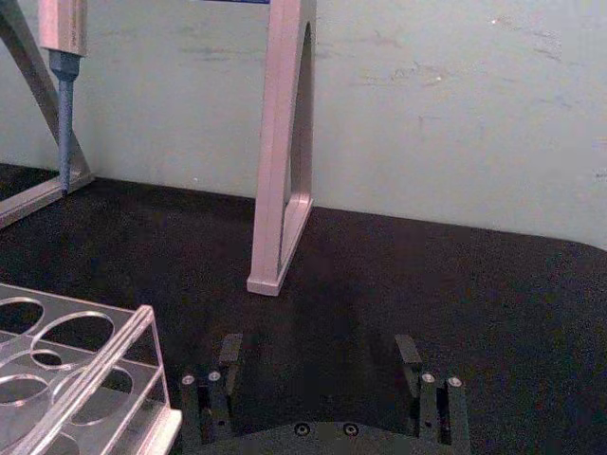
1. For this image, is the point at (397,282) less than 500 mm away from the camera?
Yes.
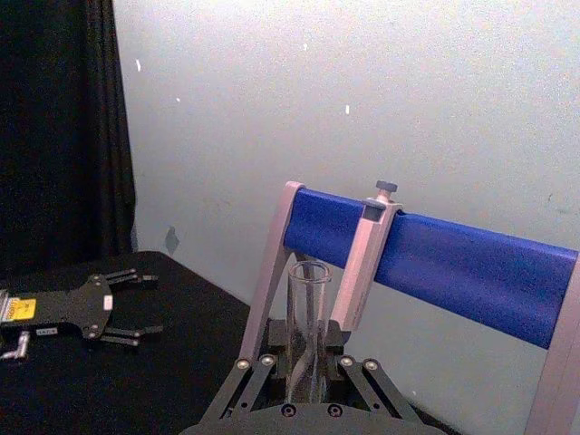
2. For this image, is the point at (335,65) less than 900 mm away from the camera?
Yes.
